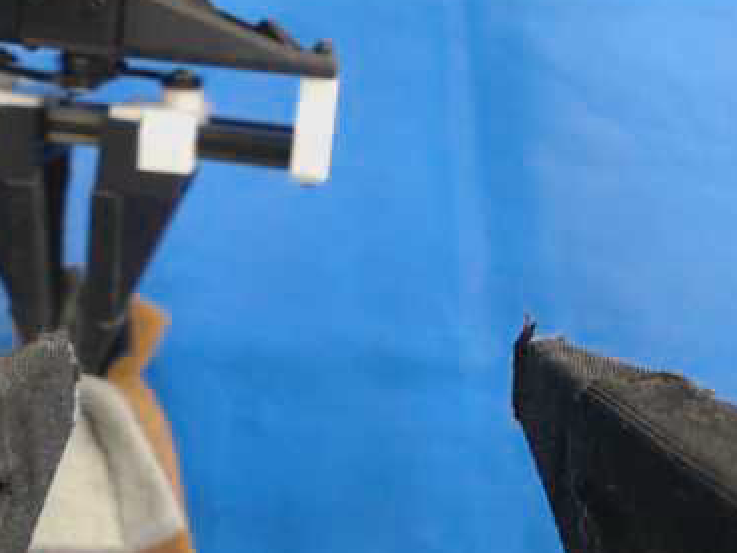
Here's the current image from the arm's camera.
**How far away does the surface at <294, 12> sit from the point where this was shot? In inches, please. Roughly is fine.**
21 inches

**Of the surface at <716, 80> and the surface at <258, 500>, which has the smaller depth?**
the surface at <258, 500>

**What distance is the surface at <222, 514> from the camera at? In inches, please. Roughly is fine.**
15 inches

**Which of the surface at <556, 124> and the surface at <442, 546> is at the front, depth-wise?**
the surface at <442, 546>

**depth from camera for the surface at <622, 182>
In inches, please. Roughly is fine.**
19 inches

